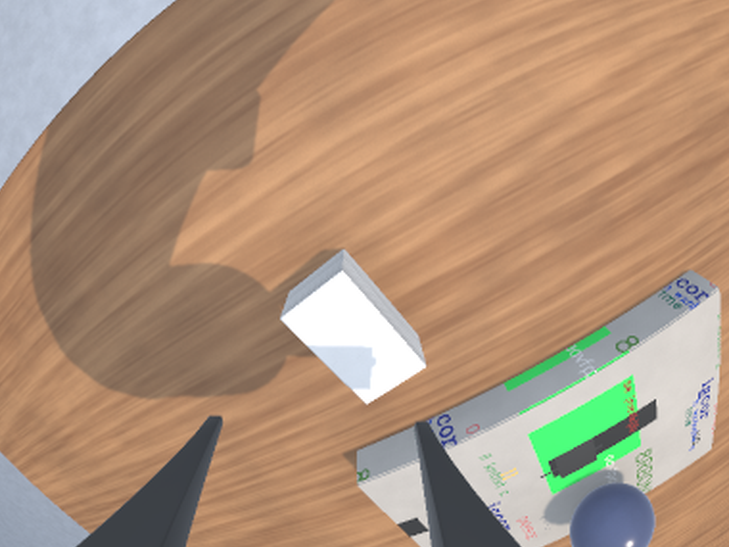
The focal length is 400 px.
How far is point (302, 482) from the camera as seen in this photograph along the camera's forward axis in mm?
252

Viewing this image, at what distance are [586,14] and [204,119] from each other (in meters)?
0.191

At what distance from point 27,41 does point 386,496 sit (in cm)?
136.2

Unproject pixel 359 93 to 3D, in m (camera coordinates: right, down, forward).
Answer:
(-0.001, -0.079, 0.166)

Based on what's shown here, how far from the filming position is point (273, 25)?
153 mm

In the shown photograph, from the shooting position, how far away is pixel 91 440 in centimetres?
24.0

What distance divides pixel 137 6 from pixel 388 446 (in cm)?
109.8

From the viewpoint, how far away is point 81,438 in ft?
0.787

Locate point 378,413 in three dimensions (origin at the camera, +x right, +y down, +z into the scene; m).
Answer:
(0.009, 0.083, 0.229)

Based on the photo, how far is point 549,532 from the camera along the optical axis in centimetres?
24.7

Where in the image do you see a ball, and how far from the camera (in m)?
(612, 526), 0.182 m

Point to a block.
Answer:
(353, 329)

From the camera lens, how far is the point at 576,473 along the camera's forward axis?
0.722ft

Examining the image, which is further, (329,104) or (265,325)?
(265,325)

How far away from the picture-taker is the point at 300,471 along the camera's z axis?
248 millimetres

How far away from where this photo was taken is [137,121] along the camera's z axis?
164 mm

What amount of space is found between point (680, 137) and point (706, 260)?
8.5 centimetres

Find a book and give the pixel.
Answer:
(572,421)

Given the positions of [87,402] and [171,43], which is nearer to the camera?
[171,43]
